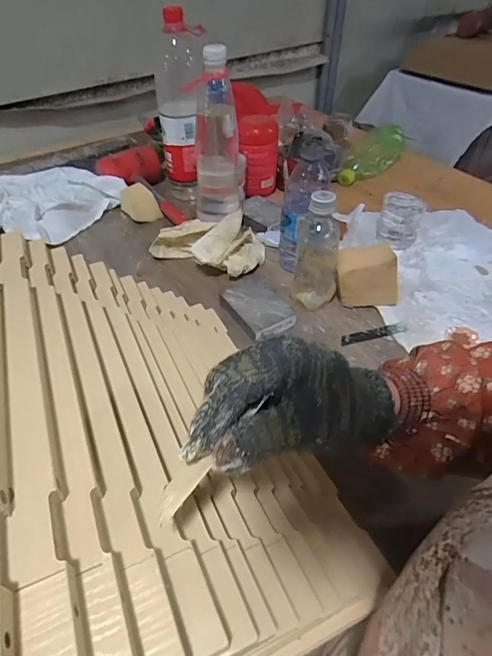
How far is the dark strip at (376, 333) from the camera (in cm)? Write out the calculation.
Edge pixels: (340, 341), (404, 327)
Actual size ≈ 9.1 cm
Size in pixels = sqrt((404 - 340)^2 + (341 - 327)^2) = 66 px
Focal length ≈ 400 px
Depth = focal length * actual size / size in pixels = 400 * 9.1 / 66 = 55.2 cm
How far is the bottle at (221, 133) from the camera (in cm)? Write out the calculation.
Edge pixels: (216, 43), (219, 221)
Actual size ≈ 29.6 cm
Size in pixels = sqrt((219 - 216)^2 + (221 - 43)^2) = 178 px
Depth = focal length * actual size / size in pixels = 400 * 29.6 / 178 = 66.5 cm
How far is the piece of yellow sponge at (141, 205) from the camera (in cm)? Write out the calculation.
Edge pixels: (133, 183), (150, 222)
Actual size ≈ 8.5 cm
Size in pixels = sqrt((150 - 133)^2 + (222 - 183)^2) = 43 px
Depth = focal length * actual size / size in pixels = 400 * 8.5 / 43 = 79.1 cm
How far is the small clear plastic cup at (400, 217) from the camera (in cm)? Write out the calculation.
Edge pixels: (412, 195), (393, 248)
Actual size ≈ 9.5 cm
Size in pixels = sqrt((412 - 393)^2 + (248 - 195)^2) = 56 px
Depth = focal length * actual size / size in pixels = 400 * 9.5 / 56 = 67.9 cm
